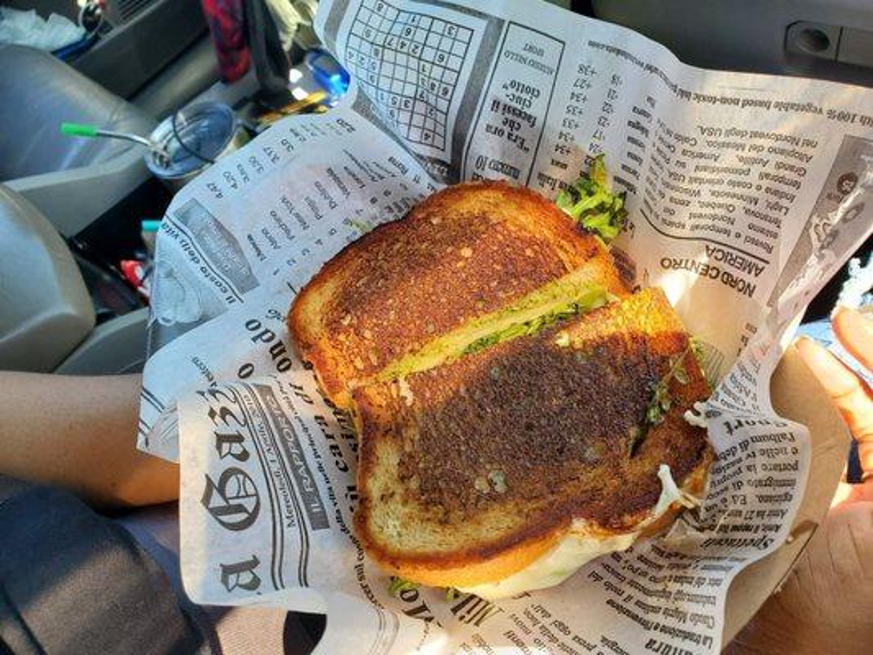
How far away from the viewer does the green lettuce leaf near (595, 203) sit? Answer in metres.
0.49 metres

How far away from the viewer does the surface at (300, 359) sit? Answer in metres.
0.50 metres

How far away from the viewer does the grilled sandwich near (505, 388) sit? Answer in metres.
0.48 metres

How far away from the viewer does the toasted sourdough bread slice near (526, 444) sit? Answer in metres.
0.47 metres

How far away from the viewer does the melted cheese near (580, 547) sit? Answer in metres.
0.44 metres

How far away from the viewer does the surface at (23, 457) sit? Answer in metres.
0.54 metres

